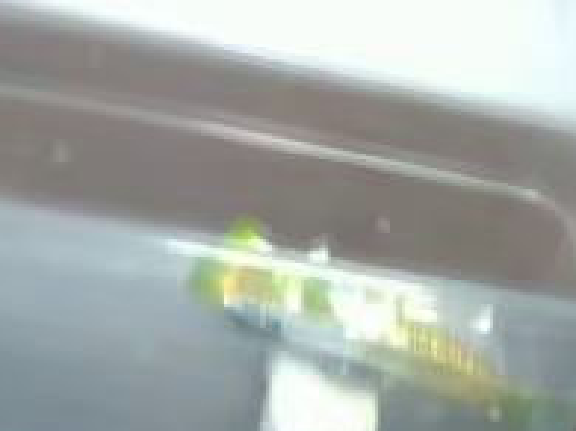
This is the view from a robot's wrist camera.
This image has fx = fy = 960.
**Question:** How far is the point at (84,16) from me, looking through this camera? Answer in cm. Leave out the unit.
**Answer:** 61.8

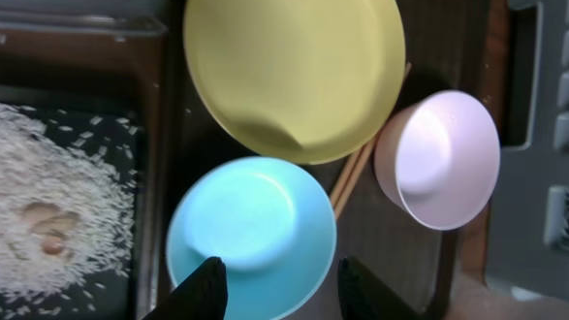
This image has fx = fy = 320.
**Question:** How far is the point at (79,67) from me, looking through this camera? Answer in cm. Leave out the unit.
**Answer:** 21.0

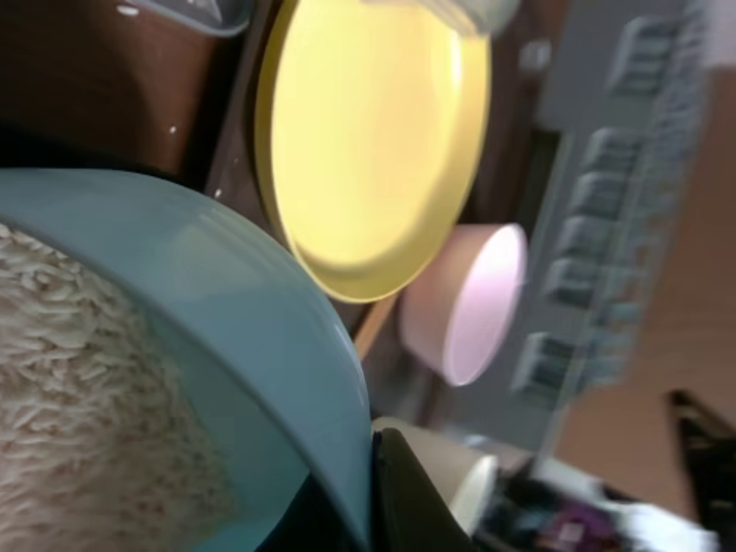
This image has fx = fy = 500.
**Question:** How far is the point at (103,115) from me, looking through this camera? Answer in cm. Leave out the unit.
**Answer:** 15.3

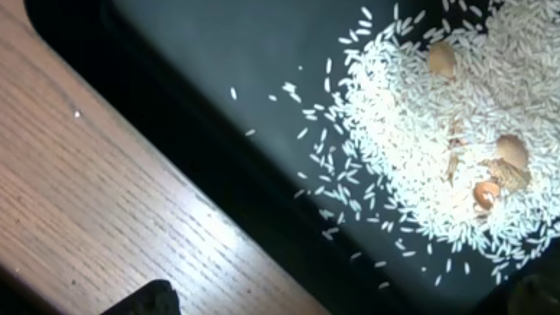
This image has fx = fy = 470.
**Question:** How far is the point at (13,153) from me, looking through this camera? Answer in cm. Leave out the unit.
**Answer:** 27.5

